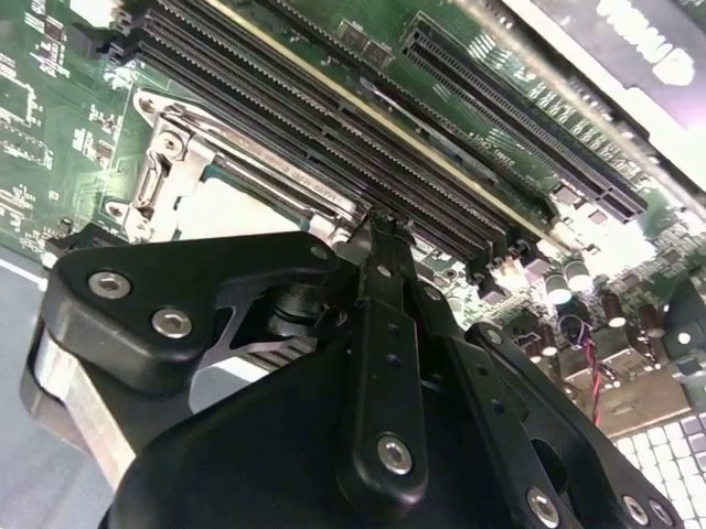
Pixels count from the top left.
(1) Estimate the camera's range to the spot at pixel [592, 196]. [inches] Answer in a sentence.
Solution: That's 5.2 inches.
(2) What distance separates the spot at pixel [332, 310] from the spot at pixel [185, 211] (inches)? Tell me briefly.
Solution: Approximately 3.4 inches.
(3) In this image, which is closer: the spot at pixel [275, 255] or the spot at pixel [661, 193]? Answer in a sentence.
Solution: The spot at pixel [275, 255] is closest.
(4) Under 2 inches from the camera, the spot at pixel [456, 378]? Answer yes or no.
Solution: No
